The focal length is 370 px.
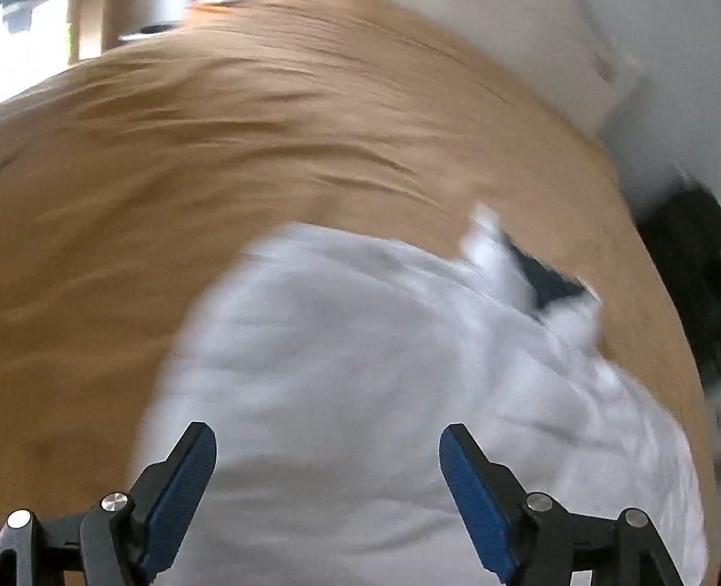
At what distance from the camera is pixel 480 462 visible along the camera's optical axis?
0.09 m

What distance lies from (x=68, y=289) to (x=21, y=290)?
4.3 cm

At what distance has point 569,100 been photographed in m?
1.41

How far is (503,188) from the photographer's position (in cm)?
58.2

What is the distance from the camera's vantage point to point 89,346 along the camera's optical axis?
199 millimetres

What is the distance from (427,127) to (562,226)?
0.30 meters

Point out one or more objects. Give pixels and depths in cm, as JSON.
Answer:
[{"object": "white puffy jacket", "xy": [395, 417], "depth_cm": 22.4}, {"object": "bed", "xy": [155, 180], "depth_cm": 30.8}]

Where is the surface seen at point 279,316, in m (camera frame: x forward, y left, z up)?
(0.221, 0.050, -0.014)

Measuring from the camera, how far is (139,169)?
0.30 m

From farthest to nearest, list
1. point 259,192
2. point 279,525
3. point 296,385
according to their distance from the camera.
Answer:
point 259,192
point 296,385
point 279,525

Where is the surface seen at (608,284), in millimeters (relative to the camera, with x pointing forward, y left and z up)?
(574, -464, 28)

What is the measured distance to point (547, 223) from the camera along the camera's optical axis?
1.913ft

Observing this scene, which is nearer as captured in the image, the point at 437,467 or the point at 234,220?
the point at 437,467

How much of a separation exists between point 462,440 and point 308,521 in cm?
11.2

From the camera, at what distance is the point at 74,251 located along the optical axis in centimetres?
22.9

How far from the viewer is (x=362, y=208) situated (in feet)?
1.33

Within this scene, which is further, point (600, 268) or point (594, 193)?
point (594, 193)

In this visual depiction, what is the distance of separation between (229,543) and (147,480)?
102 mm
